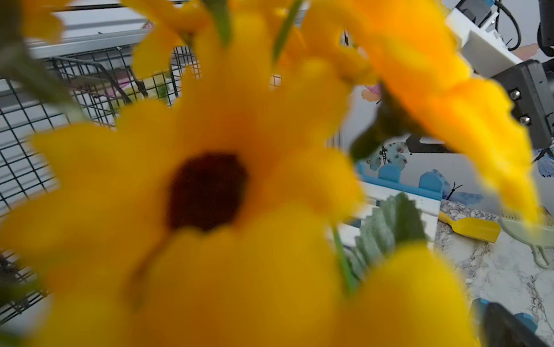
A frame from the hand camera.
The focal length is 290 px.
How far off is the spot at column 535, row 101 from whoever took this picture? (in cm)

The camera is 17.9cm from the spot at column 535, row 101.

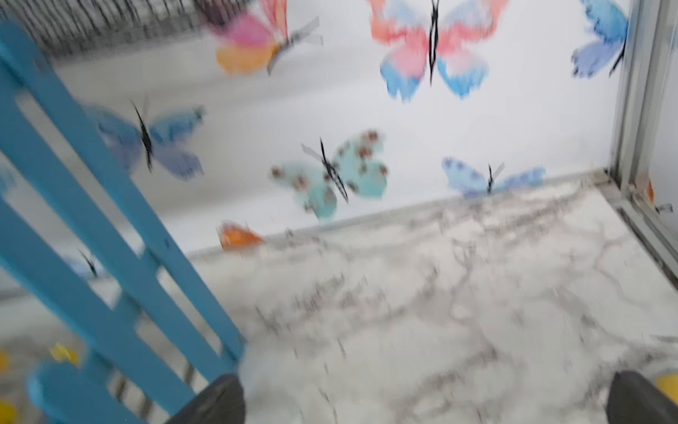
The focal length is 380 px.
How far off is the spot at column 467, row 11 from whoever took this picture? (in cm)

The camera is 36.0cm from the spot at column 467, row 11.

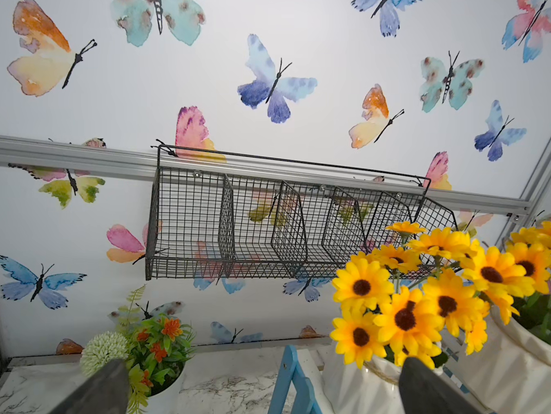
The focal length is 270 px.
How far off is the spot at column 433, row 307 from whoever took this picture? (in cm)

The camera is 17.4cm from the spot at column 433, row 307.

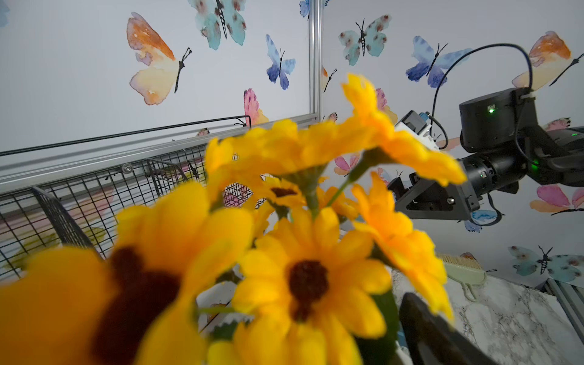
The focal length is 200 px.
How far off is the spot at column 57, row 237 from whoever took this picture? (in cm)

The camera is 26.0cm from the spot at column 57, row 237.

